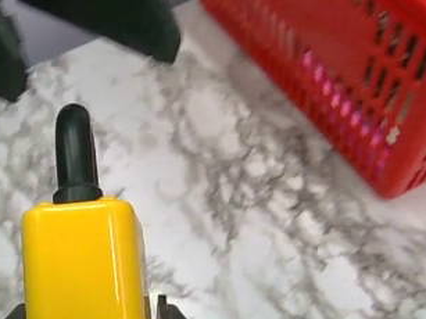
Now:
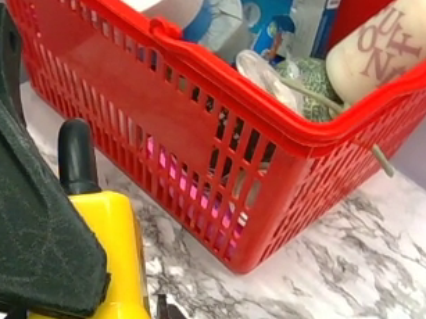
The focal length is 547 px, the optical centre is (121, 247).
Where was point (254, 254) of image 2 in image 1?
[401, 177]
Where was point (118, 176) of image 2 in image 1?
[273, 94]
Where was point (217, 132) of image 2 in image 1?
[375, 39]
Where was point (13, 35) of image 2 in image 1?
moved
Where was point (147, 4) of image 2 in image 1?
out of view
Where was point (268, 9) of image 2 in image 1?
out of view
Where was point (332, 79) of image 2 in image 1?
out of view
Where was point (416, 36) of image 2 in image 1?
out of view
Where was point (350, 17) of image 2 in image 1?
out of view
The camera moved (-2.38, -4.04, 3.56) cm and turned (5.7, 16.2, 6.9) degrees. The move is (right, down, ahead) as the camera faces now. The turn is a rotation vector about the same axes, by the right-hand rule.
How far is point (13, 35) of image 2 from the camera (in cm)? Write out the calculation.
In image 1: it moved, so can't triangulate
Estimated depth ≈ 19.3 cm
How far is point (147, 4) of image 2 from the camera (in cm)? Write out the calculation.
In image 1: out of view, so can't triangulate
Estimated depth ≈ 45.6 cm
